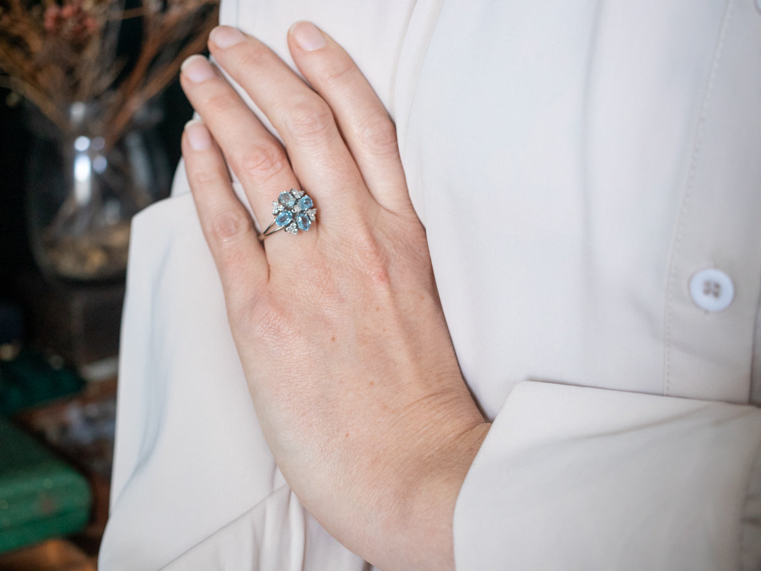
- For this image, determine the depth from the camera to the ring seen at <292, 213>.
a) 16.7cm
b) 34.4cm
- b)
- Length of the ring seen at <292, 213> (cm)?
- 2.2cm
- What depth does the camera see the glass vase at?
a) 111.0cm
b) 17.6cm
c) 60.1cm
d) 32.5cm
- c)
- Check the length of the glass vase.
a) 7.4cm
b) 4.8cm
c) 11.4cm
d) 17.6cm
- c)
